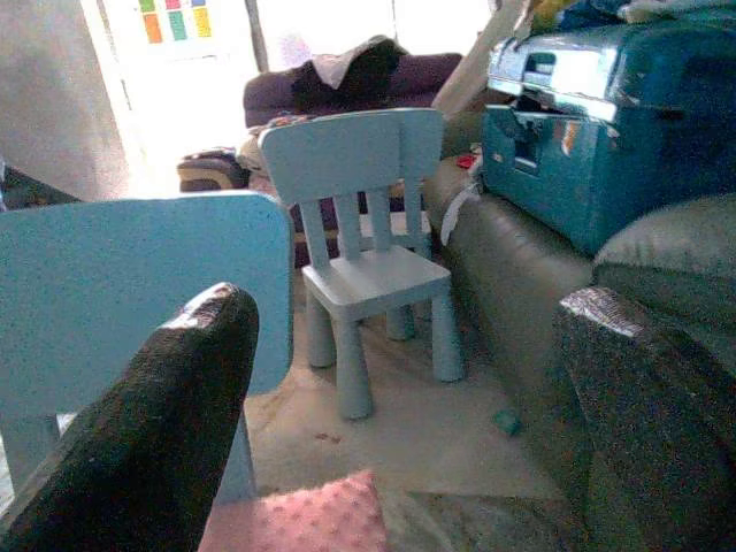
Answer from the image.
the spot at <205, 461> vs the pillow at <306, 518> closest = the spot at <205, 461>
the spot at <205, 461> / the teal case at <597, 115> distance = 664mm
sensor-to-teal case at <597, 115> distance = 604mm
the spot at <110, 289> range from camera = 422mm
lens-to-spot at <267, 204> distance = 409mm
distance camera to the spot at <208, 271> = 419mm
